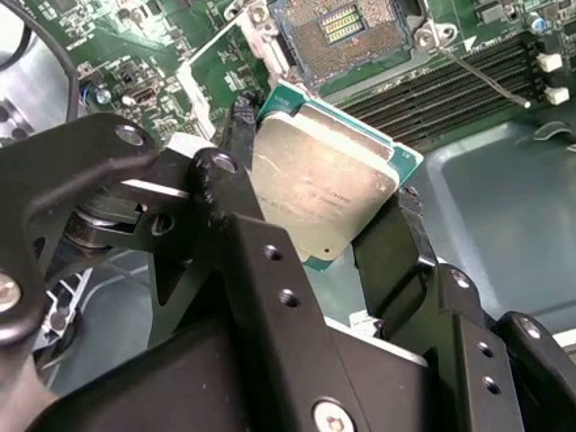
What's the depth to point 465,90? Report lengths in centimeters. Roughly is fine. 28 centimeters
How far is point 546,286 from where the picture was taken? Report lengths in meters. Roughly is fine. 0.21 meters
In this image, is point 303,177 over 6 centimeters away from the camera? yes
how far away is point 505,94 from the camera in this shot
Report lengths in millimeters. 278 millimeters
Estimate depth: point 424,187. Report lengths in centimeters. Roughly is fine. 29 centimeters
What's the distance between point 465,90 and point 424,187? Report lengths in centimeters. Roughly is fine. 6 centimeters
